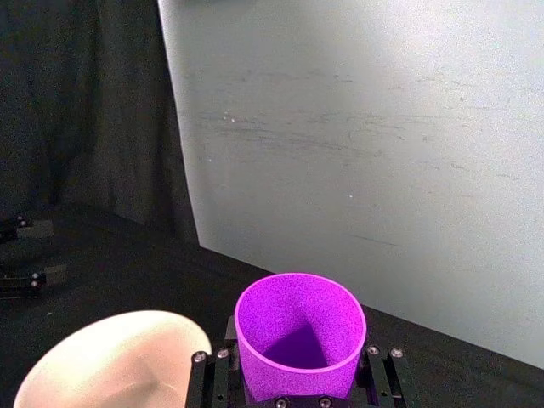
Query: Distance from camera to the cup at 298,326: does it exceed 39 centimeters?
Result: no
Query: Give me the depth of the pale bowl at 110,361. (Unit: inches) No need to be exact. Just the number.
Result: 12
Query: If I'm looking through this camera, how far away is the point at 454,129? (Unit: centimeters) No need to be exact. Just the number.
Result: 58
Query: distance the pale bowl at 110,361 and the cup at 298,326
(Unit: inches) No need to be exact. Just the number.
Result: 9
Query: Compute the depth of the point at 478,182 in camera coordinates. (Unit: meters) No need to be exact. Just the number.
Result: 0.59
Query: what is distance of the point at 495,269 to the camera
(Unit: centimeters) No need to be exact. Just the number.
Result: 61
